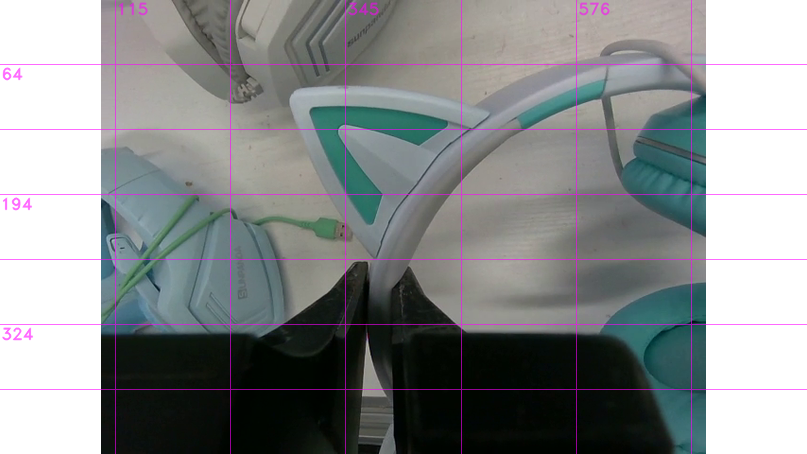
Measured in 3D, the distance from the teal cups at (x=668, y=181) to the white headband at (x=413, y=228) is 8.0 cm.
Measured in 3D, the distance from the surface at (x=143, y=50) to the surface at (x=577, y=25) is 31.7 cm.
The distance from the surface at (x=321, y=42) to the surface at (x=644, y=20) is 18.0 cm.
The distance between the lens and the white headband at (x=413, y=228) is 11.3 cm.
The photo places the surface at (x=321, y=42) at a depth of 18.3 cm.
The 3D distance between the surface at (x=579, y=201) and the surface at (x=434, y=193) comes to 17.1 cm.
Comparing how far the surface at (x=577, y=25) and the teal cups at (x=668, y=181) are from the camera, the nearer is the teal cups at (x=668, y=181).
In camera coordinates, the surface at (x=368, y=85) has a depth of 25.5 cm.
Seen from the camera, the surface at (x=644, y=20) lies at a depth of 20.7 cm.
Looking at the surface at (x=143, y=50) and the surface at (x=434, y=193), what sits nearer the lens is the surface at (x=434, y=193).
